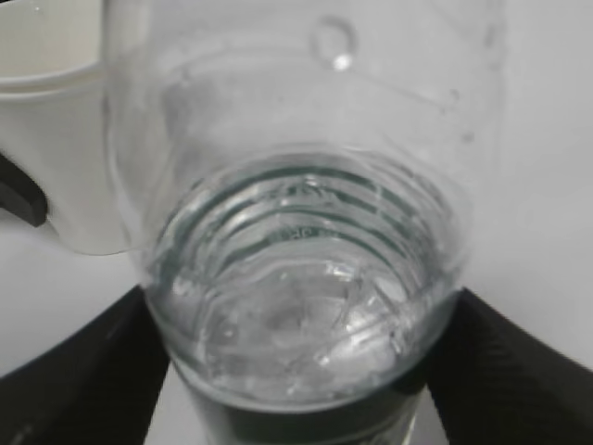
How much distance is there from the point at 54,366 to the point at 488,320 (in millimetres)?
81

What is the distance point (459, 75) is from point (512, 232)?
0.141 m

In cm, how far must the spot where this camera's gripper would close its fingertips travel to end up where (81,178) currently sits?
8.9

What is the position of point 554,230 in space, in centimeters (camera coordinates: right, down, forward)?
(11.0, 1.1, 19.7)

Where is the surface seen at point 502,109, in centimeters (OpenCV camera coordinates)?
(12.0, -5.6, 26.8)

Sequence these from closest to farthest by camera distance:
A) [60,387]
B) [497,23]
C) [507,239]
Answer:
1. [60,387]
2. [507,239]
3. [497,23]

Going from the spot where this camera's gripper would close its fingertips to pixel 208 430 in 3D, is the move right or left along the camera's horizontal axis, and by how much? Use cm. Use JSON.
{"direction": "left", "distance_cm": 2.6}

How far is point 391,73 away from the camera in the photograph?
305mm

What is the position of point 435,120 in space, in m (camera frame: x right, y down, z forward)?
(0.079, -0.049, 0.263)

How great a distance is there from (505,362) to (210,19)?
0.362 metres

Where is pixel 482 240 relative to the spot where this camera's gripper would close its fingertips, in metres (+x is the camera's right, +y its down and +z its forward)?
(0.080, -0.011, 0.074)

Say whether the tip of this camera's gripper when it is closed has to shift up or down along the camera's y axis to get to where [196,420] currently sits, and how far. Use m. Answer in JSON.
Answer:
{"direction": "down", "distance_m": 0.043}

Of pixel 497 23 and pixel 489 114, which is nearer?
pixel 489 114

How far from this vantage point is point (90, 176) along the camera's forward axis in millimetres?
158

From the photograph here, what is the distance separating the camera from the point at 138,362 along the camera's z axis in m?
0.098

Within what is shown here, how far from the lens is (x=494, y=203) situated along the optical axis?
21.2 cm

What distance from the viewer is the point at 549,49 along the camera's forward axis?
319mm

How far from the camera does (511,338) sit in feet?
0.279

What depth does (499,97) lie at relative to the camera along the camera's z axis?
0.278 m

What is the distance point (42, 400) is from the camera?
67 mm

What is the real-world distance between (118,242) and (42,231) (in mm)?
46

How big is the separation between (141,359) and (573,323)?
0.148 metres

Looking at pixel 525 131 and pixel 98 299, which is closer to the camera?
pixel 98 299

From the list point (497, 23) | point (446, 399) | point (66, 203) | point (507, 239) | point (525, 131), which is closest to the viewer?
point (446, 399)

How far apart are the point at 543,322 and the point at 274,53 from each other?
0.246 metres

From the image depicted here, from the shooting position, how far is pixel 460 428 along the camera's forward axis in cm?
9.5
